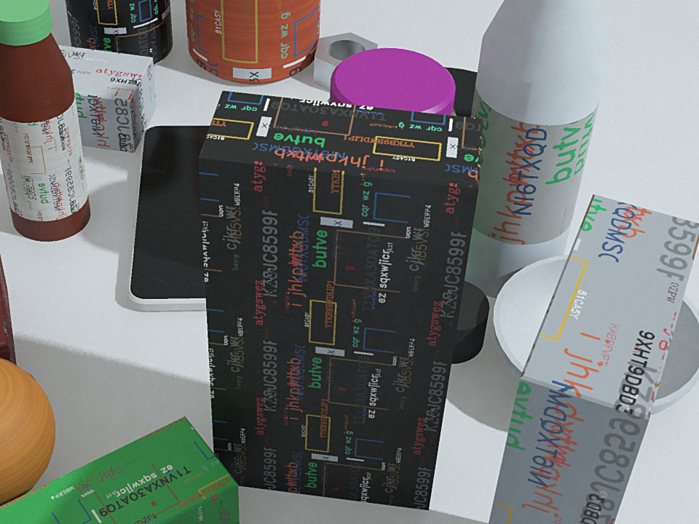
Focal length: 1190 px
farther of the bottle at (x=39, y=127) and the box at (x=333, y=291): bottle
camera depth of the point at (x=303, y=359) (centimeters): 47
range to the point at (x=386, y=375) (centimeters): 47
d(the bottle at (x=39, y=127), the box at (x=333, y=291)) (centimeters): 23
Distance (the point at (x=87, y=509), the point at (x=241, y=471)) (centimeters): 8
depth to the point at (x=87, y=509) (centimeters): 48
distance camera to the point at (x=241, y=471) (centimeters): 53
